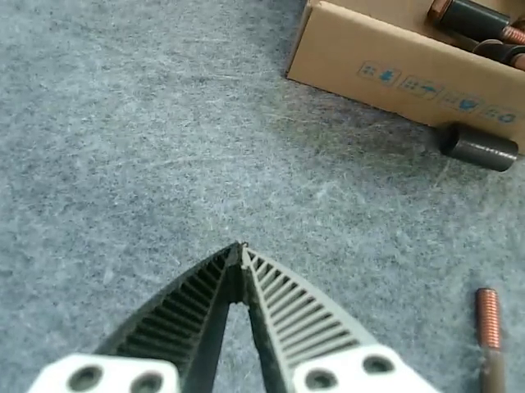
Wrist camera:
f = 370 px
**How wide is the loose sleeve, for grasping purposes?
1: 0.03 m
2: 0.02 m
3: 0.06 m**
2: 0.02 m

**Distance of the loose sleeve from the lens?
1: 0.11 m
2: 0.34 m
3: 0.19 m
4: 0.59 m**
3: 0.19 m

